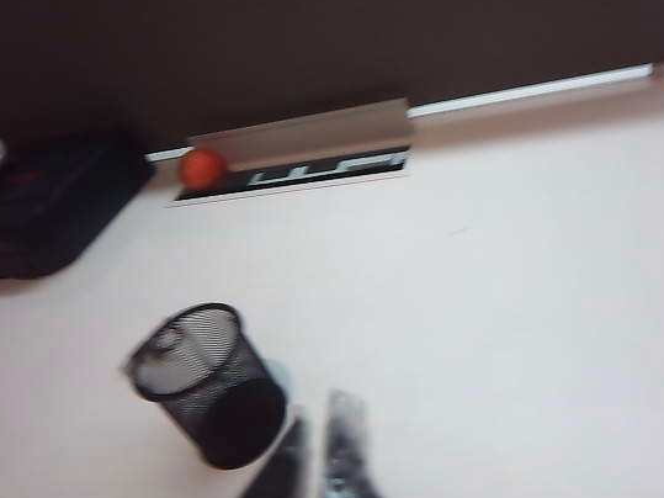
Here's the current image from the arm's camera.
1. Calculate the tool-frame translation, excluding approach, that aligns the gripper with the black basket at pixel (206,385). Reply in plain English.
Move 11.3 centimeters left and 23.4 centimeters down.
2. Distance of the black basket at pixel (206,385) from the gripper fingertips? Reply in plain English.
Distance is 33.4 centimeters.
